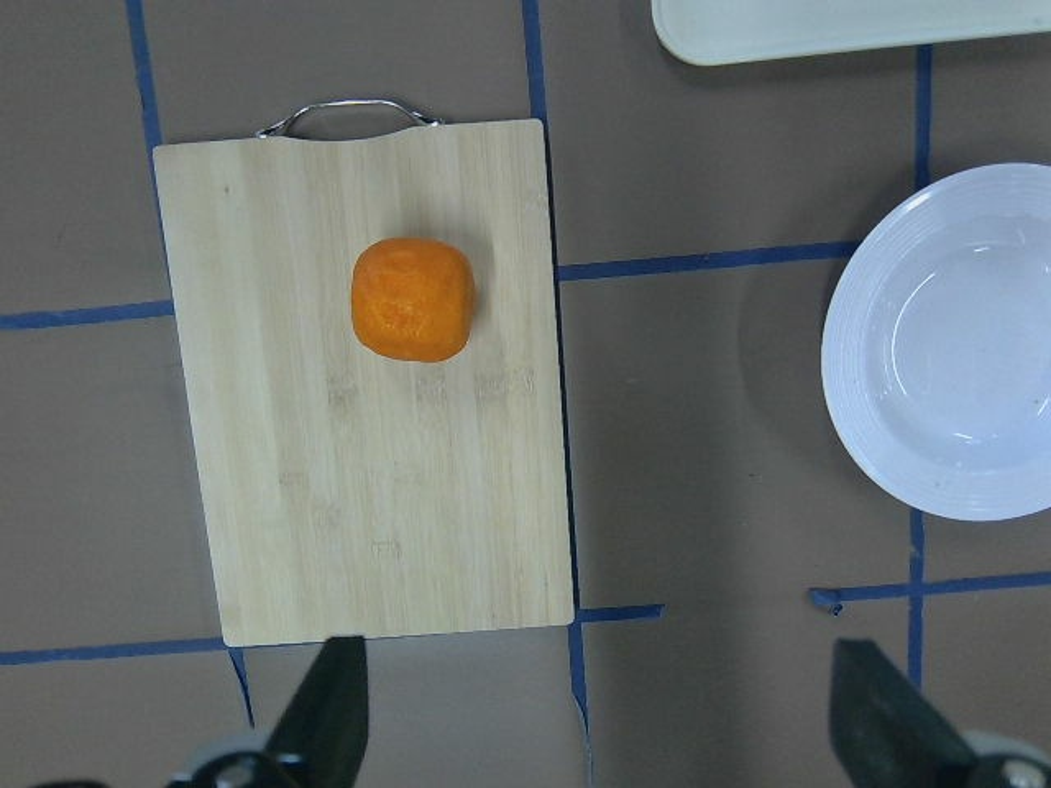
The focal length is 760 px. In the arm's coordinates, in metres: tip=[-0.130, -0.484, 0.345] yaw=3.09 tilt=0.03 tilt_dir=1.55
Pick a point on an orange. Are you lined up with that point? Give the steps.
Orange: at (411, 299)
Spot straight below the gripper: (552, 410)
Offset right in the image ≈ -0.078 m
Offset up in the image ≈ 0.076 m
Image right, in the arm's axes = (cos(yaw), sin(yaw)) = (cos(3.09), sin(3.09)) = (-0.999, 0.052)
Image up, in the arm's axes = (-sin(yaw), cos(yaw)) = (-0.052, -0.999)
Move = offset right × image right + offset up × image up = -0.078 × (-0.999, 0.052) + 0.076 × (-0.052, -0.999) = (0.074, -0.080) m
New position = tip + move = (-0.130, -0.484) + (0.074, -0.080) = (-0.056, -0.564) m
Length of the move = √(0.074² + (-0.080)²) = 0.109 m
Lined up (within 0.02 m)? 0.109 ≥ 0.02, so no
